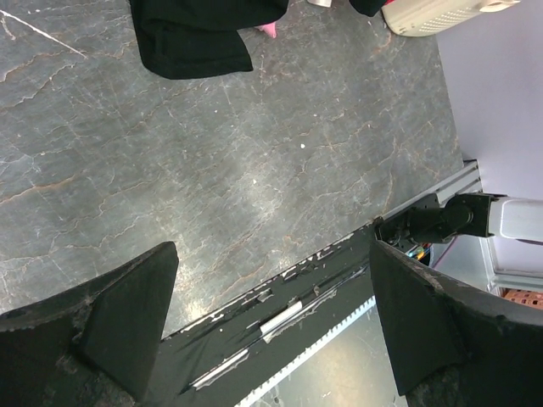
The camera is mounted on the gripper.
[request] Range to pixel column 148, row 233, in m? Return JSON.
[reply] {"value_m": 0.340}
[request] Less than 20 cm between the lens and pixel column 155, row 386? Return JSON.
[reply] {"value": false}
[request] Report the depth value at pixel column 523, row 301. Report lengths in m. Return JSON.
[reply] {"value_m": 0.789}
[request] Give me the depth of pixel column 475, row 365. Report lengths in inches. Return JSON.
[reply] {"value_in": 2.7}
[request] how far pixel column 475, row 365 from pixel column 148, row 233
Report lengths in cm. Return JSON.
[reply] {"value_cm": 32.2}
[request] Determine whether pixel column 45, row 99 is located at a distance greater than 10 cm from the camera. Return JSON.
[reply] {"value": true}
